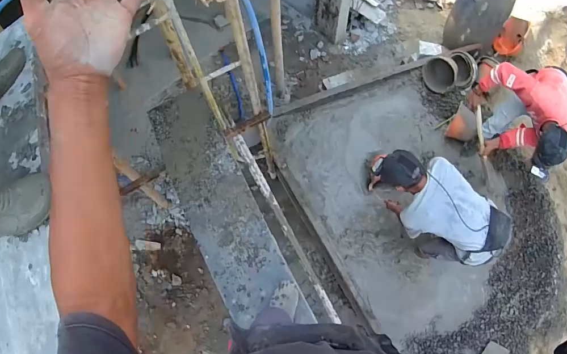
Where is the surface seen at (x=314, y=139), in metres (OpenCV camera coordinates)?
(0.212, -0.258, 2.381)

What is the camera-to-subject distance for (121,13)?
28.9cm

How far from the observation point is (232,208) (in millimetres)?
1489

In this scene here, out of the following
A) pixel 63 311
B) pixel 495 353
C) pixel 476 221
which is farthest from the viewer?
pixel 495 353

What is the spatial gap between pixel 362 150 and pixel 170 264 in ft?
5.12

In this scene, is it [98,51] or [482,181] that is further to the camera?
[482,181]

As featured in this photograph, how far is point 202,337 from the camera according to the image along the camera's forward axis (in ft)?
7.12

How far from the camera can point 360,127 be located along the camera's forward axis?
2.46 m

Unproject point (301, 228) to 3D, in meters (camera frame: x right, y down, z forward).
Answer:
(0.117, 0.341, 2.299)

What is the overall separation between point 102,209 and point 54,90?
119 millimetres

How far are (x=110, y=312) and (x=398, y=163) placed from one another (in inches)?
53.32

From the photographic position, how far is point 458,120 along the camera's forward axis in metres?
2.11

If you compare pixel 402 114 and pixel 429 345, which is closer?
pixel 429 345

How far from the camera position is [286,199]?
2371mm

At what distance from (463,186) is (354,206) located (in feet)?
2.72

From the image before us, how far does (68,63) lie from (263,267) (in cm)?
124.7

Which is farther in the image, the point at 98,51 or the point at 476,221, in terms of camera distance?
the point at 476,221

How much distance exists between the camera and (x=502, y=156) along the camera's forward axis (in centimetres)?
212.2

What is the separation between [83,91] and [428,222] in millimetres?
1515

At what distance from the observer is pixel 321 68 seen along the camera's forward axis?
2.84 m

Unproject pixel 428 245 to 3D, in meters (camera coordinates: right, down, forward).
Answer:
(0.829, 0.395, 1.849)

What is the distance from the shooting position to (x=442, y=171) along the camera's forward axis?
1.50 meters

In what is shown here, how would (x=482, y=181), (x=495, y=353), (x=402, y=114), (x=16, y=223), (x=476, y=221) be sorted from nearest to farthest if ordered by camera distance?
(x=16, y=223), (x=476, y=221), (x=495, y=353), (x=482, y=181), (x=402, y=114)
